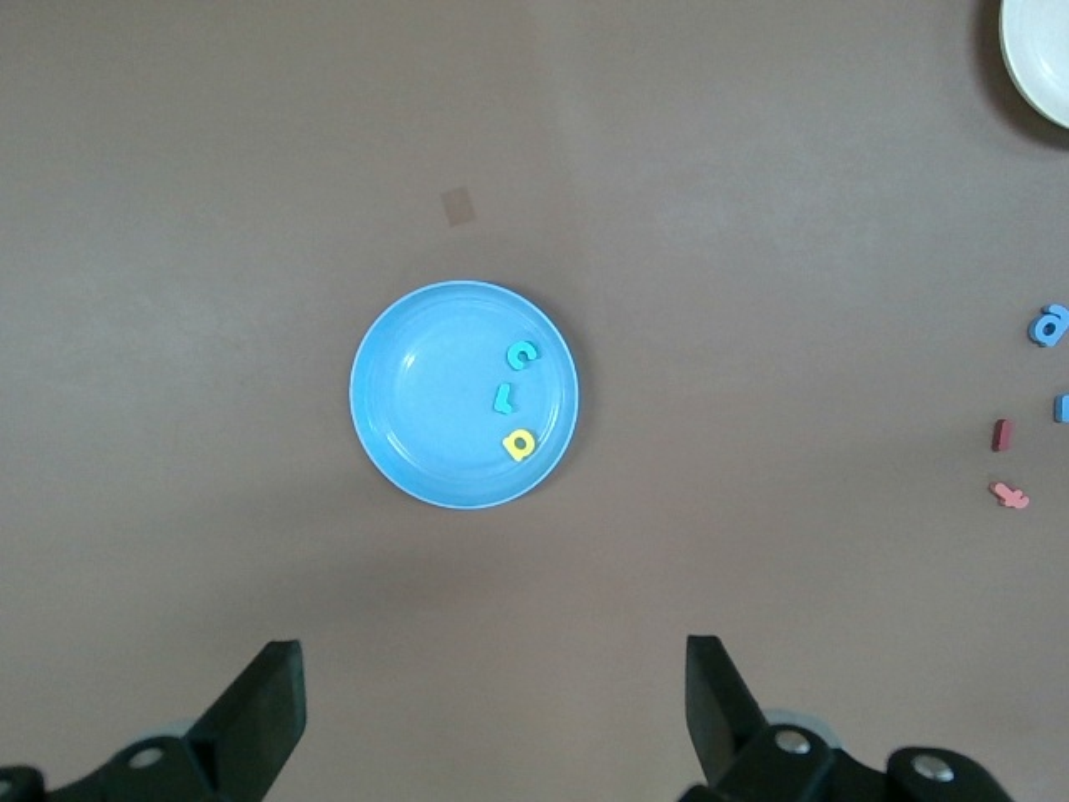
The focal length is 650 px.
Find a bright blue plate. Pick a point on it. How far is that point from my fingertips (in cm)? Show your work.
Where the fingertips would meet: pixel (499, 653), depth: about 16.4 cm
Bright blue plate: pixel (428, 401), depth: about 57.3 cm
Forward = object depth - fingertip depth = 57.3 - 16.4 = 40.9 cm
Right of the fingertips: about -8.8 cm
Down from the fingertips: about -6.8 cm
Total distance = sqrt(forward^2 + right^2 + down^2) = sqrt(40.9^2 + (-8.8)^2 + (-6.8)^2) = 42.4 cm
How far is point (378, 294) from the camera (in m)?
0.569
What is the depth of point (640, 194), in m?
0.551
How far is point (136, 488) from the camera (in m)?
0.599
